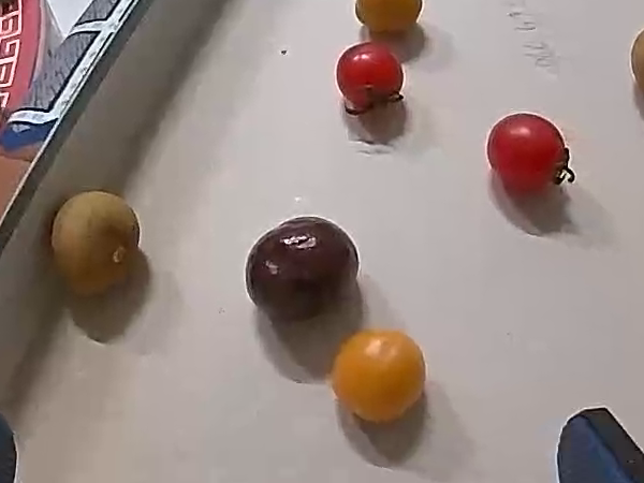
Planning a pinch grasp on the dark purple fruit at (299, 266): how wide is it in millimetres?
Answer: 27 millimeters
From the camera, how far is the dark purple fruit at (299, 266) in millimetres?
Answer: 154 millimeters
